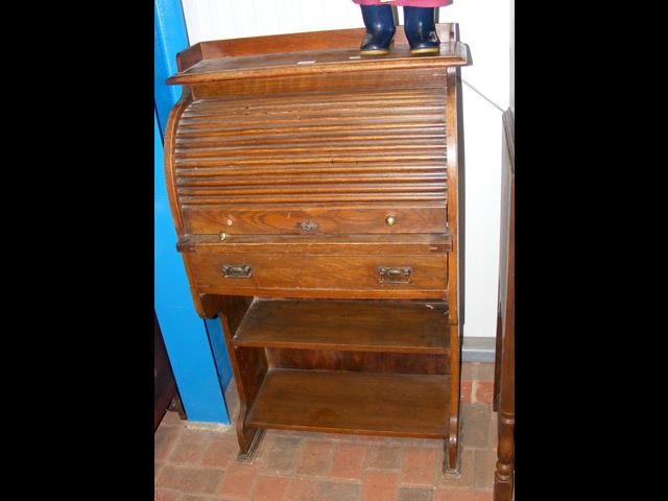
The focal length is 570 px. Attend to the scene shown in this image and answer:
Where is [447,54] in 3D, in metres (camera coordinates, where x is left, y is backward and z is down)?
(-0.37, -1.85, -0.64)

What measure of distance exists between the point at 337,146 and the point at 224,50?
2.52ft

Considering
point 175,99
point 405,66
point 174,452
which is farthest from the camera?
point 174,452

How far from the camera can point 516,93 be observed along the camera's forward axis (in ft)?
4.60

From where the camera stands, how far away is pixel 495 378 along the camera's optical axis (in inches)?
103

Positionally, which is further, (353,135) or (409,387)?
(409,387)

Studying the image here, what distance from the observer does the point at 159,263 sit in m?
2.36

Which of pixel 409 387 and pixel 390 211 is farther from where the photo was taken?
pixel 409 387

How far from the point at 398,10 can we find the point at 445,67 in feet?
1.74

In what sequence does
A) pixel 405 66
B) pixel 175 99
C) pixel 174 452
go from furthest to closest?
pixel 174 452, pixel 175 99, pixel 405 66

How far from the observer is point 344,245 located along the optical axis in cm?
190

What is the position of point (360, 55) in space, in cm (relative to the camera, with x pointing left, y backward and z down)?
(-9, -200, -69)

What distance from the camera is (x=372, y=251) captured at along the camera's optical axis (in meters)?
1.89

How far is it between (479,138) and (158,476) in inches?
81.0

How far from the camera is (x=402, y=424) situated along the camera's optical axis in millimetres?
2402

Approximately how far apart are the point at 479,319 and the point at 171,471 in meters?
1.63

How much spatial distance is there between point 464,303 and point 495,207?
1.76 feet

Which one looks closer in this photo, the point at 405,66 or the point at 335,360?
the point at 405,66

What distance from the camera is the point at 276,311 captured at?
8.43 feet

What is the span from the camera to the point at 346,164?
1.86 meters

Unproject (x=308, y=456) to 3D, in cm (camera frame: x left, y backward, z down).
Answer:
(12, -255, 93)

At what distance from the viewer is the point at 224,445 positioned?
2.66m

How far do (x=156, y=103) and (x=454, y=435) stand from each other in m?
1.77
